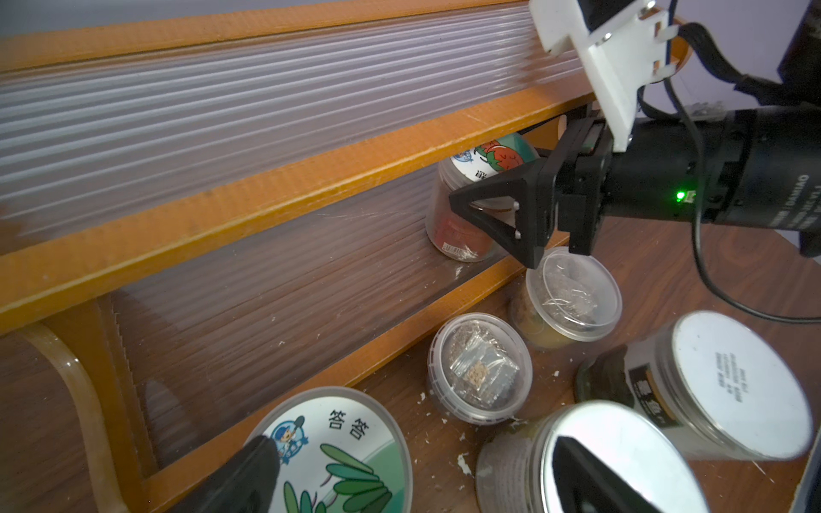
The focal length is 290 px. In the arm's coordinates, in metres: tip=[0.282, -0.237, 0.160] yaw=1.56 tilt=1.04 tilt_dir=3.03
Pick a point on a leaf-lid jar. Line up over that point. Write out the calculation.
Leaf-lid jar: at (338, 448)
Going straight down, the gripper lands at: (392, 445)
Gap right in the picture: about -0.026 m
Gap up in the picture: about -0.001 m
Picture right, in the arm's axes = (cos(yaw), sin(yaw)) = (cos(1.56), sin(1.56)) = (0.011, 1.000)
Picture up, in the arm's axes = (-sin(yaw), cos(yaw)) = (-1.000, 0.011)
Move = gap right * picture right + gap up * picture up = -0.026 * (0.011, 1.000) + (-0.001) * (-1.000, 0.011) = (0.001, -0.026) m
New position = tip + move = (0.282, -0.237) + (0.001, -0.026) = (0.283, -0.263) m
Length of the move = sqrt(0.001^2 + (-0.026)^2) = 0.026 m
Lined up before the move (within 0.02 m)? 0.026 >= 0.02, so no
